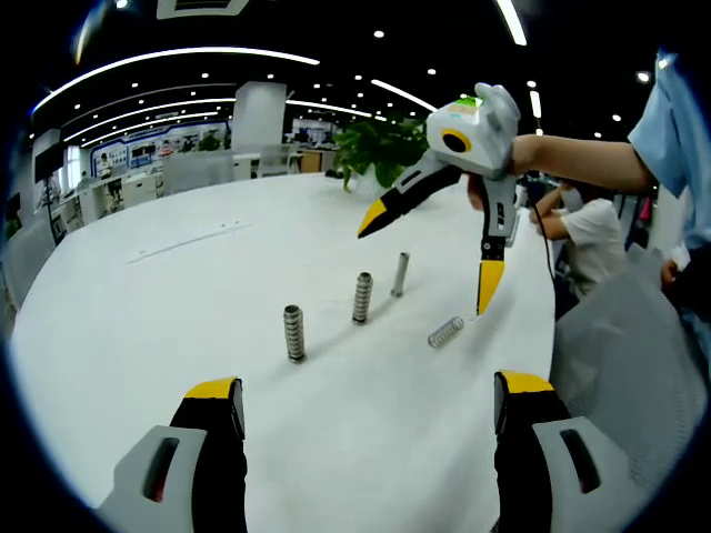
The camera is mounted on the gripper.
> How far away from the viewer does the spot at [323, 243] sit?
16.4 inches
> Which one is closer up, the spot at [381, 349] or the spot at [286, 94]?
the spot at [381, 349]
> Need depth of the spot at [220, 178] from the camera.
42.7 inches
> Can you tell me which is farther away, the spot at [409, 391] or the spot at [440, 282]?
the spot at [440, 282]
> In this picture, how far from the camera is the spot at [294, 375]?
7.2 inches
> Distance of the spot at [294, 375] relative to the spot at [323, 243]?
10.7 inches
